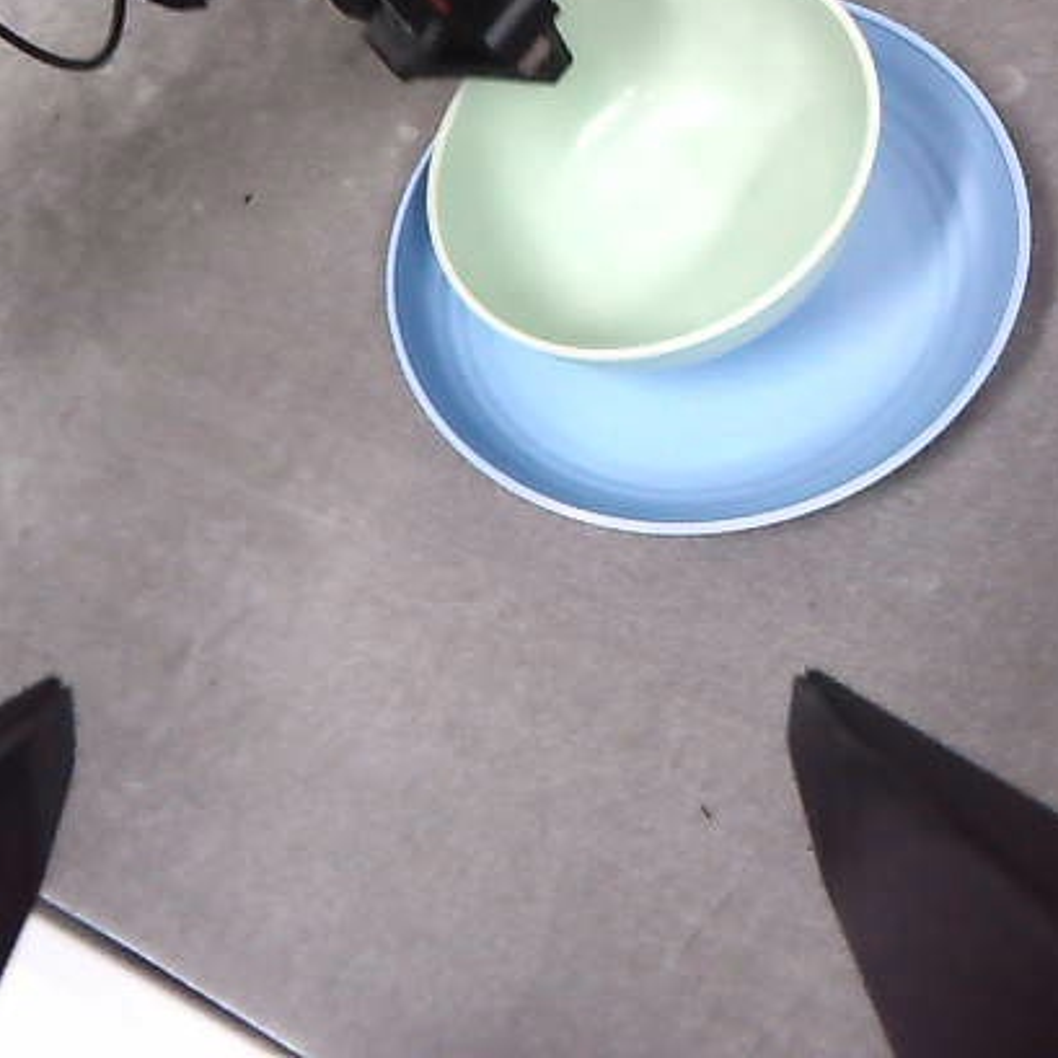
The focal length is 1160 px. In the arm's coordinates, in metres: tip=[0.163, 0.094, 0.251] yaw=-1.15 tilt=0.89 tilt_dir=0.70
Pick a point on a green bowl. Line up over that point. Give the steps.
Green bowl: pixel (650, 205)
Where the gripper would land: (702, 912)
Error right in the image ≈ 0.007 m, after correcting for the viewing angle (in raw pixels, the point is left of the landing spot)
Error up in the image ≈ 0.221 m
Image right, in the arm's axes = (cos(yaw), sin(yaw)) = (cos(-1.15), sin(-1.15)) = (0.408, -0.913)
Image up, in the arm's axes = (-sin(yaw), cos(yaw)) = (0.913, 0.408)
Move = error right * image right + error up * image up = 0.007 * (0.408, -0.913) + 0.221 * (0.913, 0.408) = (0.205, 0.084) m
Target = tip + move = (0.163, 0.094) + (0.205, 0.084) = (0.368, 0.178) m
Distance to move = sqrt(0.205^2 + 0.084^2) = 0.222 m
Already lined up (within 0.02 m)? 0.222 >= 0.02, so no
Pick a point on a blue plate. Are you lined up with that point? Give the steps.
Blue plate: pixel (764, 435)
Where the gripper would land: (702, 912)
Error right in the image ≈ 0.034 m
Error up in the image ≈ 0.136 m
Image right, in the arm's axes = (cos(yaw), sin(yaw)) = (cos(-1.15), sin(-1.15)) = (0.408, -0.913)
Image up, in the arm's axes = (-sin(yaw), cos(yaw)) = (0.913, 0.408)
Move = error right * image right + error up * image up = 0.034 * (0.408, -0.913) + 0.136 * (0.913, 0.408) = (0.138, 0.024) m
Target = tip + move = (0.163, 0.094) + (0.138, 0.024) = (0.301, 0.118) m
Distance to move = sqrt(0.138^2 + 0.024^2) = 0.140 m
Lined up (within 0.02 m)? 0.140 >= 0.02, so no
